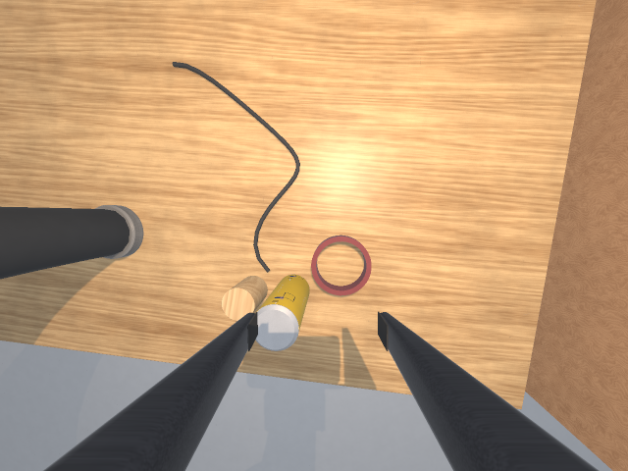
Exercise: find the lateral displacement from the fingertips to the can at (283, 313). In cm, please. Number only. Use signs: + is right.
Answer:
-3.6
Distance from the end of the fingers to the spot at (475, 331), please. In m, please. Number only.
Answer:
0.351
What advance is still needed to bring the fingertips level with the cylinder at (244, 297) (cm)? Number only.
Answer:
17.1
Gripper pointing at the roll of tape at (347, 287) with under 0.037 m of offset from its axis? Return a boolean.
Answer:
False
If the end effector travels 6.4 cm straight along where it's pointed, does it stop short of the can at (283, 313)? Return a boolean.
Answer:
True
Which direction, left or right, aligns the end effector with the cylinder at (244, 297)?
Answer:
left
